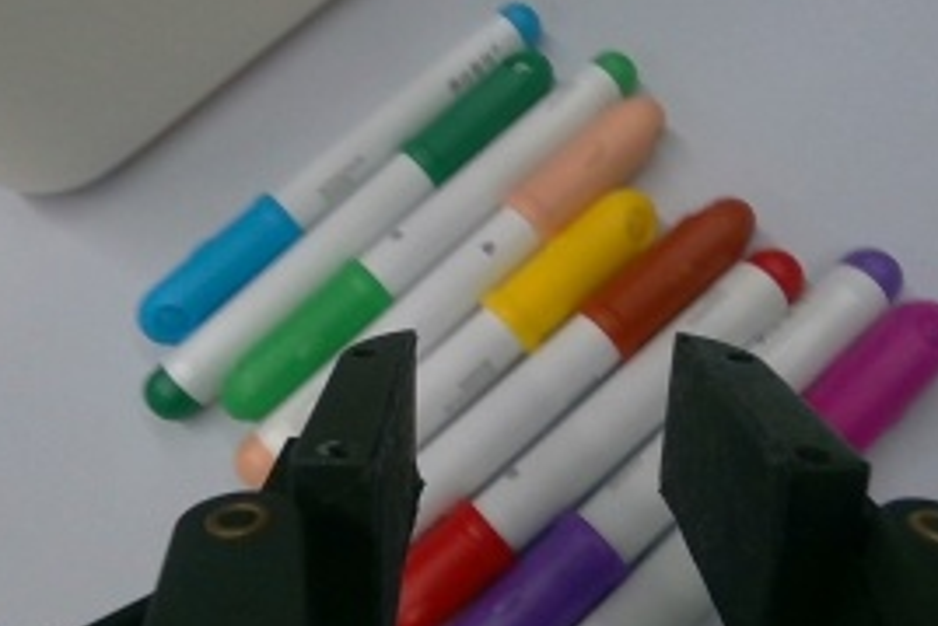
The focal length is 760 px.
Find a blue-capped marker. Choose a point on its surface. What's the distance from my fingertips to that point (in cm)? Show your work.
Where the fingertips would meet: pixel (529, 381), depth ~ 11.2 cm
Blue-capped marker: pixel (236, 257), depth ~ 19.5 cm
Ahead = object depth - fingertip depth = 19.5 - 11.2 = 8.3 cm
Right of the fingertips ~ -6.8 cm
Down from the fingertips ~ -2.7 cm
Total distance = sqrt(ahead**2 + right**2 + down**2) = sqrt(8.3**2 + (-6.8)**2 + (-2.7)**2) = 11.1 cm
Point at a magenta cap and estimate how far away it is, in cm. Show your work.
Position in the image: (873, 379)
Opposite edges: (859, 337), (916, 394)
Size in the image = sqrt((916 - 859)**2 + (394 - 337)**2) = 81 px
Physical size ~ 1.6 cm
Depth = focal length * physical size / size in the image = 760 * 1.6 / 81 = 15.0 cm
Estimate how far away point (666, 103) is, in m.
0.208
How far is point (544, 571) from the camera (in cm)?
15.4
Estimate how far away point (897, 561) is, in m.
0.064
